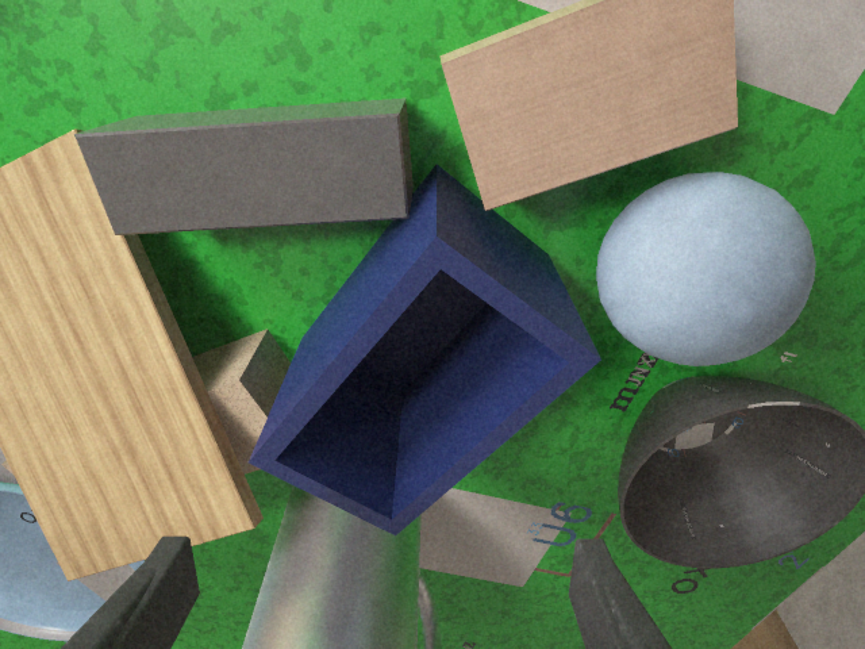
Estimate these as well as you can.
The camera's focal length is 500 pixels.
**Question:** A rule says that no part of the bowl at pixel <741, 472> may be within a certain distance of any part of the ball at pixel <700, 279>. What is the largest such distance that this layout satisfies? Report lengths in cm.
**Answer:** 1.9

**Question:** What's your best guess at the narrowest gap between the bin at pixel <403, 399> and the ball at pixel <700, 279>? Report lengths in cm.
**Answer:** 1.2

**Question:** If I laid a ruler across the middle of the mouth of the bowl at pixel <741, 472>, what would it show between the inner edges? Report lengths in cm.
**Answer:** 9.6

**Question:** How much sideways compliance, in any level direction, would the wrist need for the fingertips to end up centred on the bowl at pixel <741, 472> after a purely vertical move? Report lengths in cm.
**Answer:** 14.8

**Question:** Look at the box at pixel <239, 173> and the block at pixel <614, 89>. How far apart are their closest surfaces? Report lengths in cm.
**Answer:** 1.6

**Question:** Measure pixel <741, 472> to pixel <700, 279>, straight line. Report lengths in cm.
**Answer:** 15.2

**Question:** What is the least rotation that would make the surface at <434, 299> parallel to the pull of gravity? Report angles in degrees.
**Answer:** 90

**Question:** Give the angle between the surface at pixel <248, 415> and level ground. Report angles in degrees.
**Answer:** 0

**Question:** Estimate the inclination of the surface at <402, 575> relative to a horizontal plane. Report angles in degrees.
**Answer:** 90

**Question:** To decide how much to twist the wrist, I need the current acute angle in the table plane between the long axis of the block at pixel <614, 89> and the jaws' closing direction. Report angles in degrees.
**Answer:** 20

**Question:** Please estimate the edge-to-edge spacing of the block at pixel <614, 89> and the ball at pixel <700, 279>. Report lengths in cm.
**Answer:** 1.5

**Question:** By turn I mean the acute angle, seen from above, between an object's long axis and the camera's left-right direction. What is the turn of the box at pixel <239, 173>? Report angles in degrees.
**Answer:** 3

